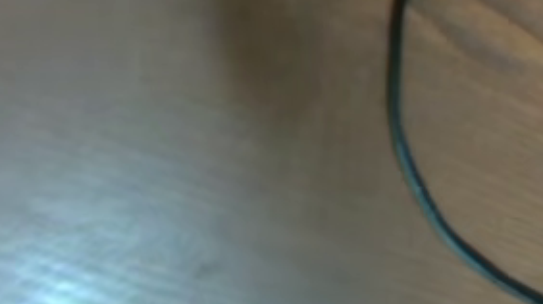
How far does the point at [397, 52] lie from the point of view of this shot (millimetres)? 231 mm
How far is the point at [397, 52] from the point at [526, 137] (millimetres)? 65 mm
Less than 600 mm between the lens and the point at [305, 224]? Yes
Checking: how far is the point at [139, 197] from my camera right now (millimetres)? 229 mm
Given 460 mm, is the point at [526, 137] nearer the camera than that? Yes
